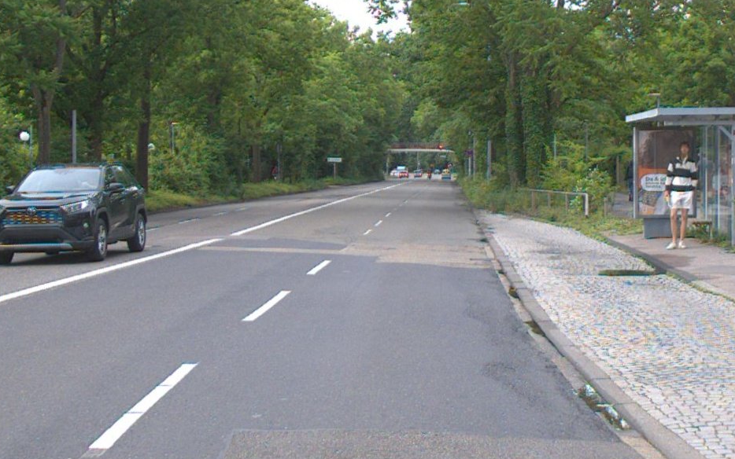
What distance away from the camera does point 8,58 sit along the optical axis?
37798 mm

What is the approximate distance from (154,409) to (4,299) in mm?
7135

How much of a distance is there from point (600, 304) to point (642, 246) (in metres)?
9.84

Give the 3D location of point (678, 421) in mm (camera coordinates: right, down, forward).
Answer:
(2017, 1185, 8247)

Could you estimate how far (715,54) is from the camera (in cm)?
5619

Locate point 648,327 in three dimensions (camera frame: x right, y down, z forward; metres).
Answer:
(2.84, 0.94, 12.86)

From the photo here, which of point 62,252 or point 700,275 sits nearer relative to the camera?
point 700,275

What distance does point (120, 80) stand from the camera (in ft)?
155

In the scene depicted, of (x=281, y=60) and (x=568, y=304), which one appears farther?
(x=281, y=60)

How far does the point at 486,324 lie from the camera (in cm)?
1329

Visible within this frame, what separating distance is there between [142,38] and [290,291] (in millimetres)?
31072

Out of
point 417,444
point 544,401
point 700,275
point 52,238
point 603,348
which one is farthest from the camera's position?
point 52,238

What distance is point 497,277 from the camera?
65.8 feet

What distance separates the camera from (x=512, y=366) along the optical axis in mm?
10537

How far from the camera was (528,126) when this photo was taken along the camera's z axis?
47.5m

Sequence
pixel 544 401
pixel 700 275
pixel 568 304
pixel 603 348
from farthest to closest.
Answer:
pixel 700 275, pixel 568 304, pixel 603 348, pixel 544 401

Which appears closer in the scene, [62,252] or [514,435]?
[514,435]

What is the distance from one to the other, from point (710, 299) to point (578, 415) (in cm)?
759

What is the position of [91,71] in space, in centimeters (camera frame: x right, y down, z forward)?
(-1073, -586, 4949)

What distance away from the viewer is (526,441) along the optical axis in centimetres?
749

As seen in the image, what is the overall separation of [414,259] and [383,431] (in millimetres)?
15926

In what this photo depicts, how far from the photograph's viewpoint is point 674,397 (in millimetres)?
8979

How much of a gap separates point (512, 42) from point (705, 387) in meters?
38.1
